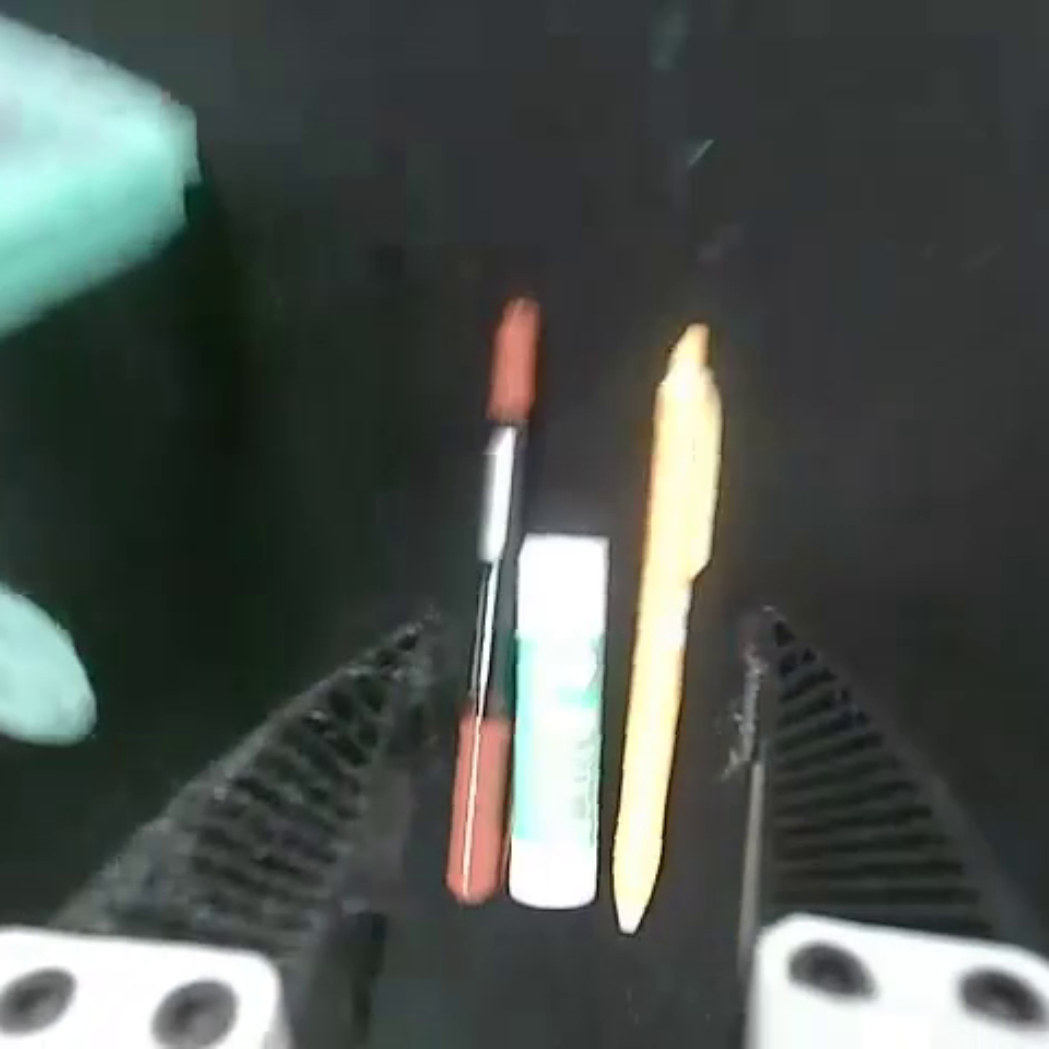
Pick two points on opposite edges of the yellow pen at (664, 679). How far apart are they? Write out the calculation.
Physical span ~ 14.5 cm
Endpoints: (642, 922), (698, 324)
Apparent span = sqrt((698 - 642)**2 + (922 - 324)**2) = 601 px
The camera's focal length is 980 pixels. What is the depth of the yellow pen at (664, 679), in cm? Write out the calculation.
Depth = focal length * physical span / apparent span = 980 * 14.5 / 601 = 23.6 cm
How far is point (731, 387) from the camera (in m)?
0.25
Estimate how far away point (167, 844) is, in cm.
9.1
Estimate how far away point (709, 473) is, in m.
0.24
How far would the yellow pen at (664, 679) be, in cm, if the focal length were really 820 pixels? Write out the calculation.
Depth = focal length * physical span / apparent span = 820 * 14.5 / 601 = 19.8 cm
